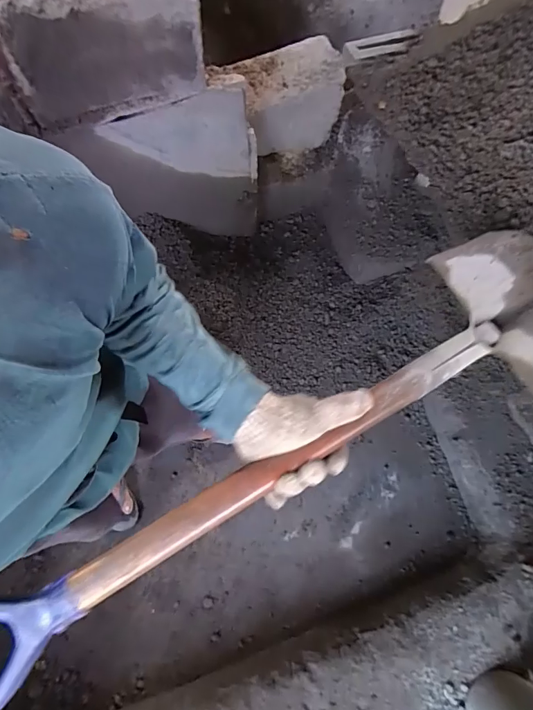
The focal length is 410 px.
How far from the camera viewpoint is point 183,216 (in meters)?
1.178

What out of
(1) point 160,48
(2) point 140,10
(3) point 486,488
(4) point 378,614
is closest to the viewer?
(2) point 140,10

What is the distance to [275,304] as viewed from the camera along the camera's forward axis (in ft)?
4.439

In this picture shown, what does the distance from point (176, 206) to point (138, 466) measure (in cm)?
78.6

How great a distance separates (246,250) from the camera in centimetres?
136.8

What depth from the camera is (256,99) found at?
1.047 meters

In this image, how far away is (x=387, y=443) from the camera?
1334mm

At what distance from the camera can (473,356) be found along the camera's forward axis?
481 mm

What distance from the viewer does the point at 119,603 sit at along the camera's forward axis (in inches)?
44.57

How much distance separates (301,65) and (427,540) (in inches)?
56.18

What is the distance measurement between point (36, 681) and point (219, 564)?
0.552 metres

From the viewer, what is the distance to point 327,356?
53.88 inches

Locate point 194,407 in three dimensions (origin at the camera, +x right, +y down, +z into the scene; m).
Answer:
(-0.081, 0.056, 0.454)

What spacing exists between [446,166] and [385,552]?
1.074 metres

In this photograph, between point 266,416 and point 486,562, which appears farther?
point 486,562

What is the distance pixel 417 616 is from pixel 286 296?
0.948 metres

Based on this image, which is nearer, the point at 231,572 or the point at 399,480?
the point at 231,572

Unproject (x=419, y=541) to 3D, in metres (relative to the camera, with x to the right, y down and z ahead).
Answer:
(0.449, 0.547, 1.273)

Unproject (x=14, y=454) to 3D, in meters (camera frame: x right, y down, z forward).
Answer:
(-0.134, 0.052, 0.211)

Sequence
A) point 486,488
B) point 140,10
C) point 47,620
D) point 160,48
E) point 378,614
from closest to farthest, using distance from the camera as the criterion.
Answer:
point 47,620 → point 140,10 → point 160,48 → point 378,614 → point 486,488

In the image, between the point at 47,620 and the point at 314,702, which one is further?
the point at 314,702

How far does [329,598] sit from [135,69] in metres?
1.394

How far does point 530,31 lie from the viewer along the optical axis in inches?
23.84
